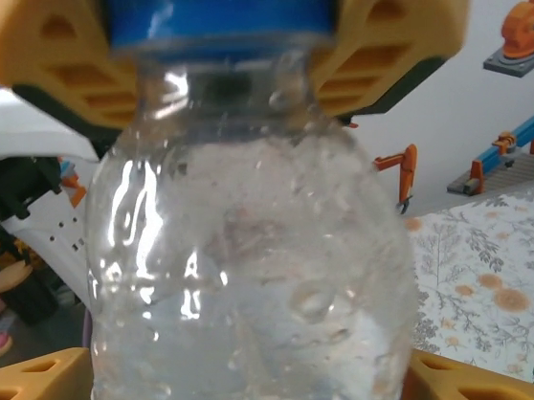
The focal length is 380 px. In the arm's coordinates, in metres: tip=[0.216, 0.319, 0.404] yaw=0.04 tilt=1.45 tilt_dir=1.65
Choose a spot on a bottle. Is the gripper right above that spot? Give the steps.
Bottle: pixel (256, 167)
Spot straight below the gripper: (237, 366)
Error right in the picture ≈ 0.018 m
Error up in the picture ≈ -0.006 m (as if seen from straight overhead; perspective puts the point's pixel above the landing spot)
Picture right, in the arm's axes = (cos(yaw), sin(yaw)) = (cos(0.04), sin(0.04)) = (0.999, 0.040)
Picture up, in the arm's axes = (-sin(yaw), cos(yaw)) = (-0.040, 0.999)
Move = error right × picture right + error up × picture up = 0.018 × (0.999, 0.040) + (-0.006) × (-0.040, 0.999) = (0.018, -0.005) m
Goal = tip + move = (0.216, 0.319) + (0.018, -0.005) = (0.234, 0.314) m
Length of the move = √(0.018² + (-0.005)²) = 0.019 m
Lined up (within 0.02 m)? 0.019 < 0.02, so yes
